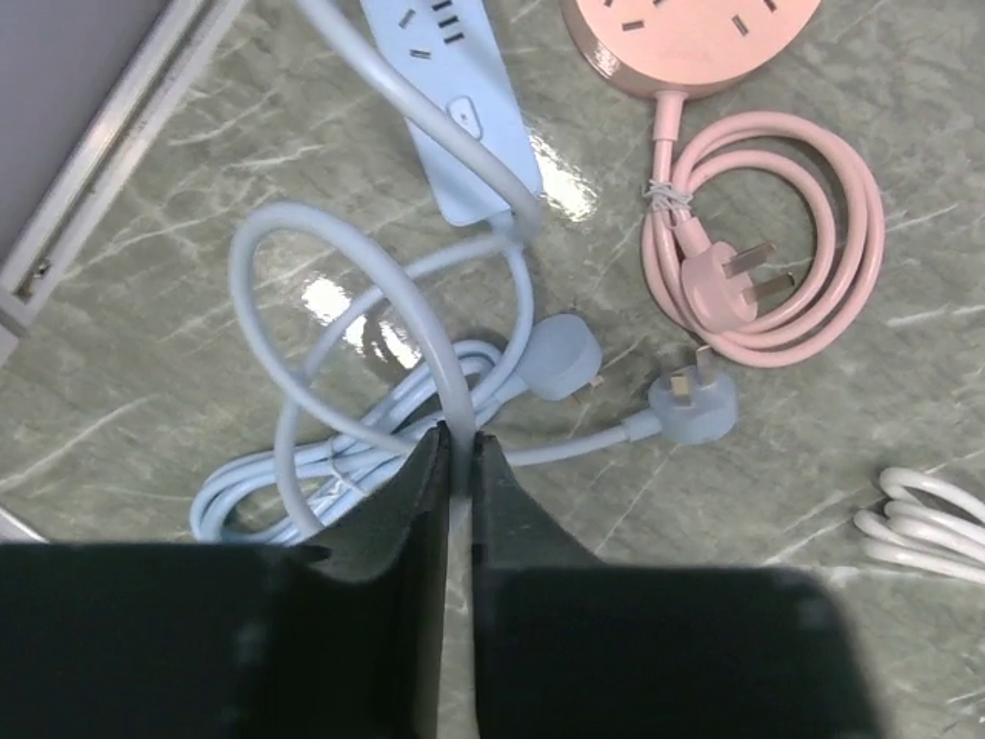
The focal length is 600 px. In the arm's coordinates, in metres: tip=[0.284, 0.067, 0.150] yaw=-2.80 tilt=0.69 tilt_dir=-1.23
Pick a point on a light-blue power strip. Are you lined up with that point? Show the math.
Light-blue power strip: at (439, 42)
Going straight down, the gripper lands at: (480, 361)
Error right in the picture ≈ -0.016 m
Error up in the picture ≈ 0.128 m
Picture right, in the arm's axes = (cos(yaw), sin(yaw)) = (cos(-2.80), sin(-2.80)) = (-0.942, -0.335)
Picture up, in the arm's axes = (-sin(yaw), cos(yaw)) = (0.335, -0.942)
Move = error right × picture right + error up × picture up = -0.016 × (-0.942, -0.335) + 0.128 × (0.335, -0.942) = (0.058, -0.115) m
Target = tip + move = (0.284, 0.067) + (0.058, -0.115) = (0.342, -0.048) m
Distance to move = √(0.058² + (-0.115)²) = 0.129 m
Lined up (within 0.02 m)? 0.129 ≥ 0.02, so no
